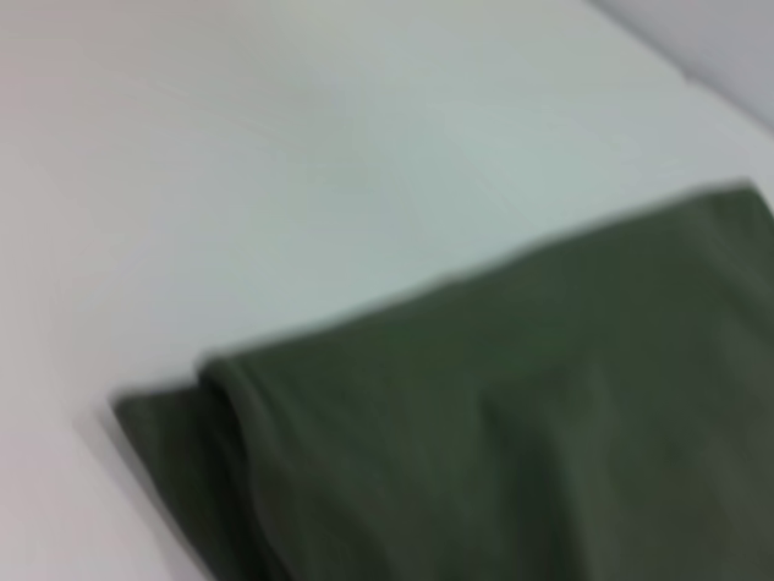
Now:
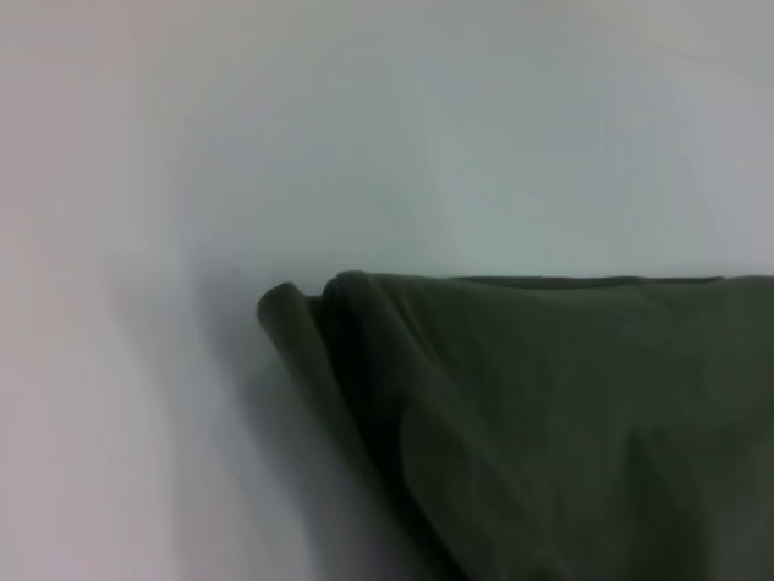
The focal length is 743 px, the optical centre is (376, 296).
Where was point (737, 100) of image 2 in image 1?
[496, 108]
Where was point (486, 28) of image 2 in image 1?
[270, 126]
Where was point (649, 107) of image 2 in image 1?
[424, 138]
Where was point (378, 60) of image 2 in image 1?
[191, 179]
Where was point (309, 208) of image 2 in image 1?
[175, 305]
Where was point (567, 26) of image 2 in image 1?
[337, 101]
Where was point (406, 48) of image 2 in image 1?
[211, 162]
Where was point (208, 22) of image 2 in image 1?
[45, 199]
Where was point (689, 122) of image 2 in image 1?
[460, 138]
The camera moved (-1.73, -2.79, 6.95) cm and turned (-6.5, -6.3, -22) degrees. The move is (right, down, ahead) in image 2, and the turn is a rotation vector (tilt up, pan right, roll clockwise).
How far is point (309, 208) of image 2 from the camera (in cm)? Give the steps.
In image 1: (175, 305)
Lens distortion: small
Corrected for the turn = (175, 305) rotated by (6.5, 6.3, 22) degrees = (284, 163)
Shift in y = 163 - 208 = -45 px
Pixels from centre = 163 - 296 = -133 px
Depth = (focal length × move down - pixels from centre × move ahead) / shift = (743 × (-2.79) - (-133) × 6.95) / (-45) = (-2072.97 - (-924.35)) / (-45) = -1148.62 / (-45) = 25.5 cm
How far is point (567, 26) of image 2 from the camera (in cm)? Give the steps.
In image 1: (337, 101)
Lens distortion: small
Corrected for the turn = (337, 101) rotated by (6.5, 6.3, 22) degrees = (513, 24)
Shift in x = 513 - 567 = -54 px
Pixels from centre = 513 - 376 = 137 px
Depth = (focal length × move right - pixels from centre × move ahead) / shift = (743 × (-1.73) - 137 × 6.95) / (-54) = (-1285.39 - 952.15) / (-54) = -2237.54 / (-54) = 41.4 cm
